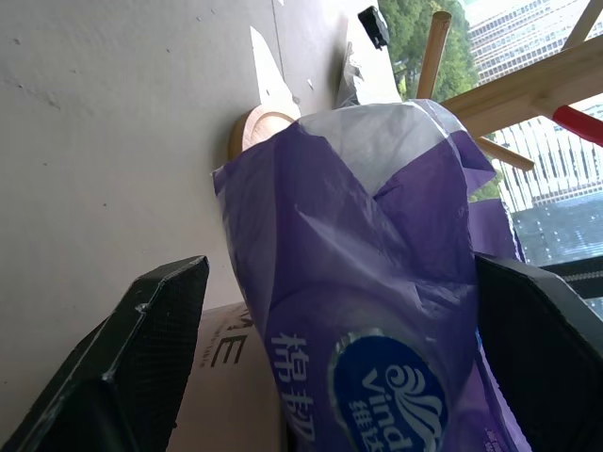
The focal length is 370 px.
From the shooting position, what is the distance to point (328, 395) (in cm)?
6.4

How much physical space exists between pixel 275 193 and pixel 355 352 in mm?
34

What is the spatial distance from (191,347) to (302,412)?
35 millimetres

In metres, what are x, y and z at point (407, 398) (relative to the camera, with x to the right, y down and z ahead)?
(0.019, 0.029, 0.063)

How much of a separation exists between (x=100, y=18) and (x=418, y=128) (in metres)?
0.164

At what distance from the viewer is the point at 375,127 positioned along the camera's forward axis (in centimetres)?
8.6

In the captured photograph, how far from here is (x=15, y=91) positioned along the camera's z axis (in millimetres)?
134

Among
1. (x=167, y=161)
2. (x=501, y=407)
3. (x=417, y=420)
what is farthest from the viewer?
(x=167, y=161)

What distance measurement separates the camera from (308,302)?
0.224 ft

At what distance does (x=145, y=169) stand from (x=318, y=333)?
0.451 ft

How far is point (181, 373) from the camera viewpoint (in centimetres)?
8.1

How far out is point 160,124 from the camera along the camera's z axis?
18.7 centimetres

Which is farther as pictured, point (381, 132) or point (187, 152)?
point (187, 152)

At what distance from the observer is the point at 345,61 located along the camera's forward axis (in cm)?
43.1

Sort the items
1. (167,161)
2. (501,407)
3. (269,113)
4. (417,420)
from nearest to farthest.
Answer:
(417,420) → (501,407) → (167,161) → (269,113)

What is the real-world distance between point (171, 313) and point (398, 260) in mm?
47

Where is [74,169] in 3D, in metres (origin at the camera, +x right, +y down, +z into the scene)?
(-0.087, -0.022, 0.145)

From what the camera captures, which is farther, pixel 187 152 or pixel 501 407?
pixel 187 152

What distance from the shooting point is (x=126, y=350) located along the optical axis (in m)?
0.060

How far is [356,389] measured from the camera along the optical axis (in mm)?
63

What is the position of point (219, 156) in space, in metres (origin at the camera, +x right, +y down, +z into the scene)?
(-0.045, -0.040, 0.219)

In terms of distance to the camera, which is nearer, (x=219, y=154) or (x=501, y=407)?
(x=501, y=407)

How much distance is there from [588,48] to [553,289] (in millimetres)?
198
